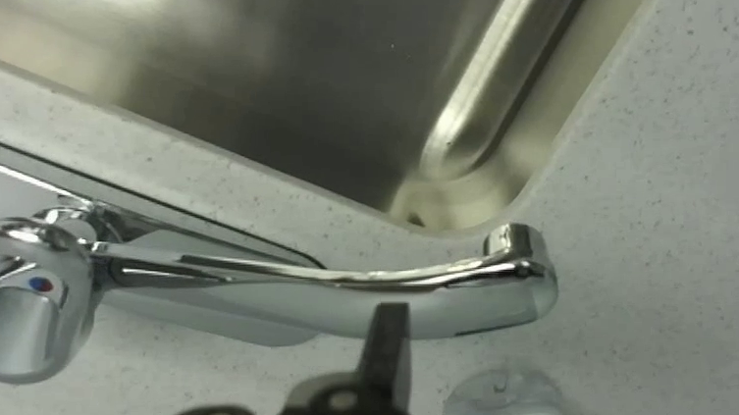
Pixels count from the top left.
In the comparison between the surface at (730, 130) and the surface at (26, 394), the closer to the camera is the surface at (730, 130).
Depth-wise, of the surface at (142, 165) and the surface at (32, 319), the nearer is the surface at (32, 319).
distance from the surface at (26, 394) to the surface at (503, 386) is roughly 273 millimetres
In this image, the surface at (503, 386) is behind the surface at (378, 370) by roughly 302 millimetres.
